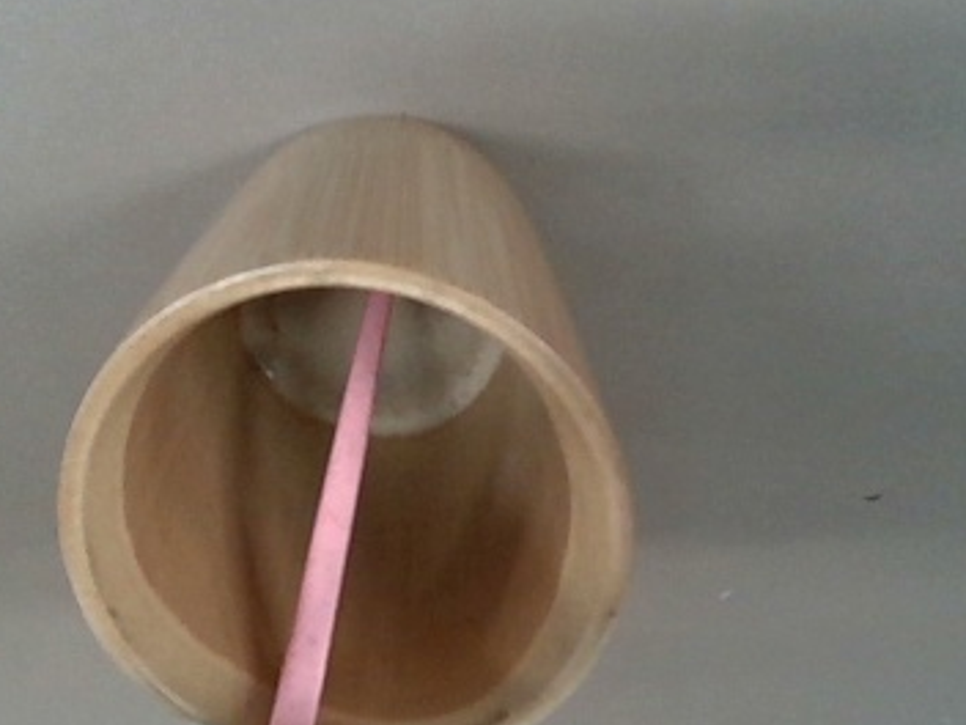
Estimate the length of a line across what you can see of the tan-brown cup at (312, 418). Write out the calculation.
Real size ≈ 7.6 cm
Endpoints: (155, 300), (603, 636)
Size in pixels = sqrt((603 - 155)^2 + (636 - 300)^2) = 560 px
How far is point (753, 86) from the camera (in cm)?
24.0
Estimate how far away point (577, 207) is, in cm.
25.3
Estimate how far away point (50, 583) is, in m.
0.304
